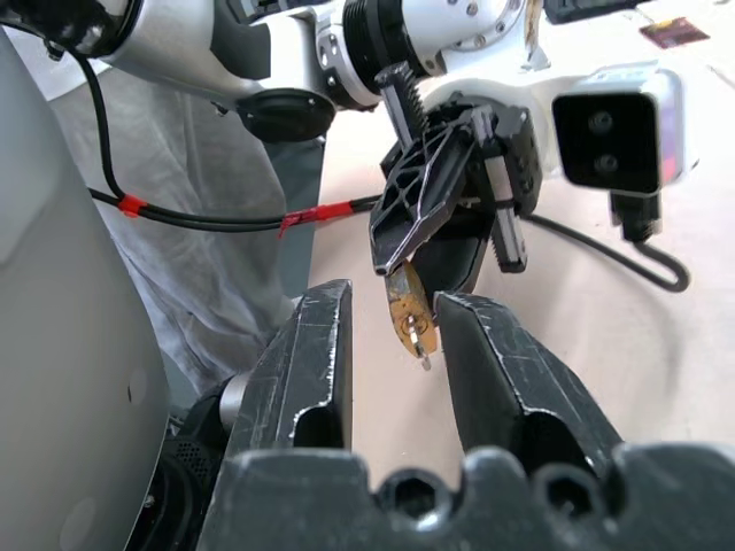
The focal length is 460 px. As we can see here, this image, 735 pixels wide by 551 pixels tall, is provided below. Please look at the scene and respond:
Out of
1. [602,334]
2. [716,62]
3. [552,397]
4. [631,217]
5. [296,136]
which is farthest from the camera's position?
[716,62]

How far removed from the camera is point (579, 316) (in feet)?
0.926

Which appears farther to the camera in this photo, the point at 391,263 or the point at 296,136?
the point at 296,136

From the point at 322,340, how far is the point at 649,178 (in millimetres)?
147

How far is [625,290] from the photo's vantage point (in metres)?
0.288

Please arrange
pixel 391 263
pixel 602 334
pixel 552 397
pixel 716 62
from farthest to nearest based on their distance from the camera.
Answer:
pixel 716 62, pixel 602 334, pixel 391 263, pixel 552 397

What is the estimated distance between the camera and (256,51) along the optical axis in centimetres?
27.7

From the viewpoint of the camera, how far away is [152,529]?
0.271m

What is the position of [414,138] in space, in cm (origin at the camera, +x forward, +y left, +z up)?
(17.9, -2.1, 5.2)

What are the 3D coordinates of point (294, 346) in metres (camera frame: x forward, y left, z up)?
(0.070, 0.010, -0.012)

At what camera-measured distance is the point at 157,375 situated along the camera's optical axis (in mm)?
260

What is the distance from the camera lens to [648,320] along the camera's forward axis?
0.885 ft

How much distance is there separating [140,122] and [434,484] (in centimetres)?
61.5

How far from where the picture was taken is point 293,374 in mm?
65

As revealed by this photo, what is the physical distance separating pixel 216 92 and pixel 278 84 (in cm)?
3.9

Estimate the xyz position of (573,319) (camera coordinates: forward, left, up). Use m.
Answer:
(0.282, -0.133, -0.031)

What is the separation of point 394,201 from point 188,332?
0.659 metres

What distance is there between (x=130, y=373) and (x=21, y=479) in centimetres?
7.0

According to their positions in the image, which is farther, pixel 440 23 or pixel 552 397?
pixel 440 23

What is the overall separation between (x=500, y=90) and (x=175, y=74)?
18.9 centimetres

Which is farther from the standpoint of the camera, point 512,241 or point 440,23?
point 440,23

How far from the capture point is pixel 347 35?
0.875ft

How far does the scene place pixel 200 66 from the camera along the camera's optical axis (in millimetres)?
266
